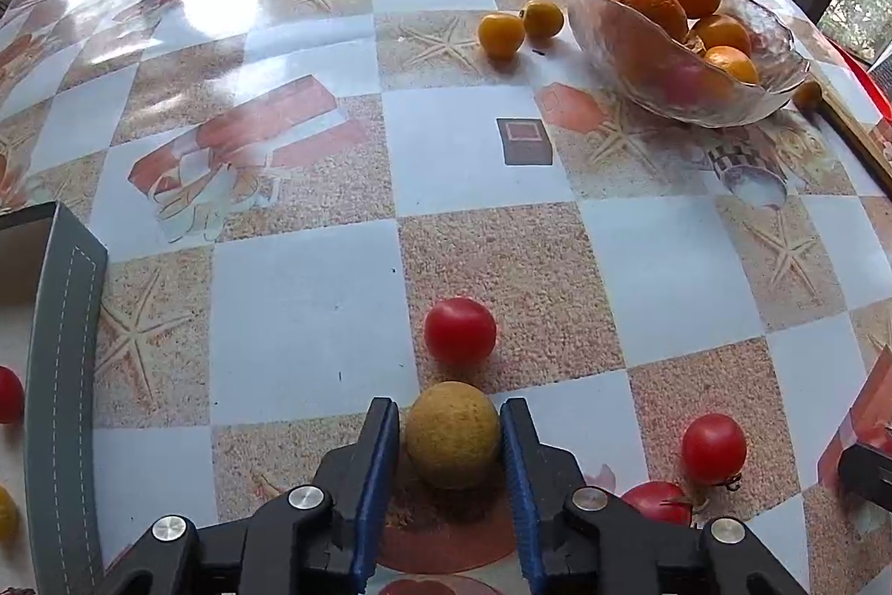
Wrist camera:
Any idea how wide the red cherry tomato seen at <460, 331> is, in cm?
~2.0cm.

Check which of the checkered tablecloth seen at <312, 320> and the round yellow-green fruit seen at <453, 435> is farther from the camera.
The checkered tablecloth.

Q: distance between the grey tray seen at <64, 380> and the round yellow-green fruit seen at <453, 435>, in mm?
~124mm.

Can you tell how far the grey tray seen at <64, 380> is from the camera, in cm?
~10.5cm.

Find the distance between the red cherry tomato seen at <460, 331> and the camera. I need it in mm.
~124mm.

